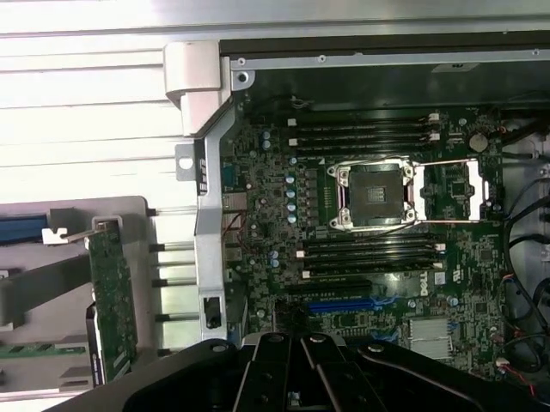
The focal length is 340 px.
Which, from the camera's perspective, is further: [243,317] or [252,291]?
[252,291]

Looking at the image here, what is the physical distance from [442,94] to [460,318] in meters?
0.24

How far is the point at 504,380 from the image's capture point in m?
0.37

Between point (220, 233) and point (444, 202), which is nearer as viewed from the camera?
point (220, 233)

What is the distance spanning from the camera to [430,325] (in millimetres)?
362

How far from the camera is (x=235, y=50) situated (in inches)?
8.09

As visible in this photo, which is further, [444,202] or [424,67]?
[444,202]

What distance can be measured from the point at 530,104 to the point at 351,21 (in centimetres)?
21.5

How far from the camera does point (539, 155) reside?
1.240 feet

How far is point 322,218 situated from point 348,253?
46 mm

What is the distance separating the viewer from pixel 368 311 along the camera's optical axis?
0.36 m

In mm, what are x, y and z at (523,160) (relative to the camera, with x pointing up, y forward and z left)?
(56, 378, -282)

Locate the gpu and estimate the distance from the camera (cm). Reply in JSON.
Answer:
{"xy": [113, 300], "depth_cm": 31.4}

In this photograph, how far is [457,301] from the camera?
359mm

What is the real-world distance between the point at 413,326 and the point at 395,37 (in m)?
0.29

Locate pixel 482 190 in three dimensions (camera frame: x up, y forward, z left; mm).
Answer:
(18, 313, -194)

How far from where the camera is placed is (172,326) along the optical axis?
379 millimetres

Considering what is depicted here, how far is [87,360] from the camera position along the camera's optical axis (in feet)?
1.19
